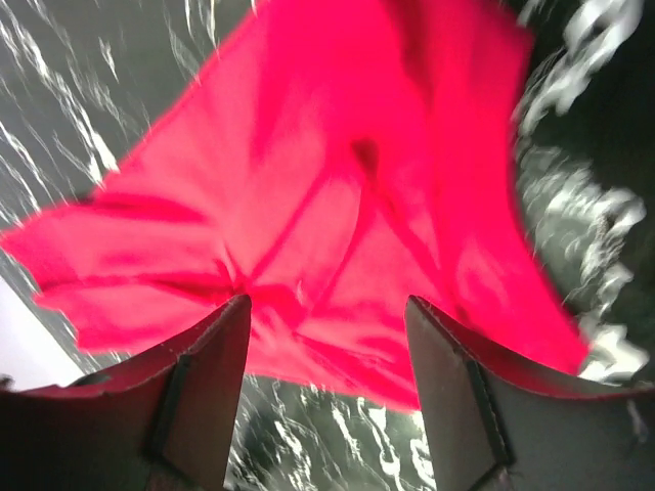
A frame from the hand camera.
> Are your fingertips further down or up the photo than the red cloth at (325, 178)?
down
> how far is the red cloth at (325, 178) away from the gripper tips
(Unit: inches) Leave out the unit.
3.3
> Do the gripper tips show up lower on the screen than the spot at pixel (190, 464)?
no
